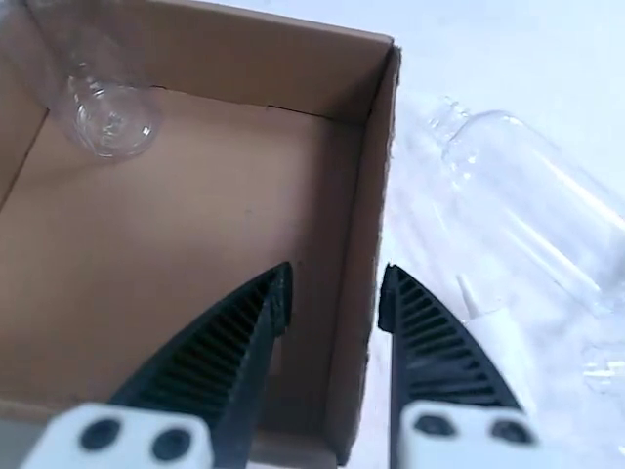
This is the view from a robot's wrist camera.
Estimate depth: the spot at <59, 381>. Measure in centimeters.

16.8 cm or so.

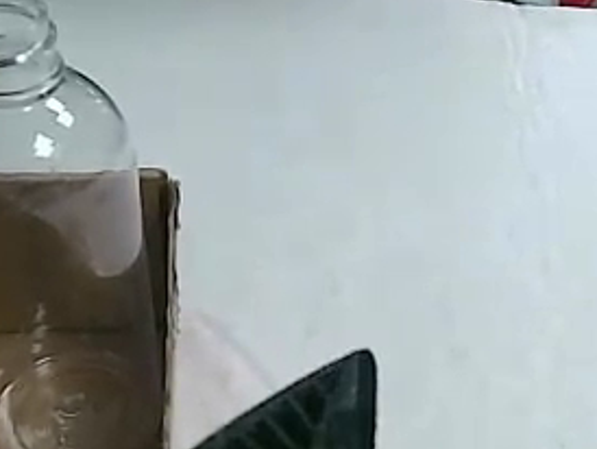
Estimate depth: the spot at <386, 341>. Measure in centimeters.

27.4 cm or so.

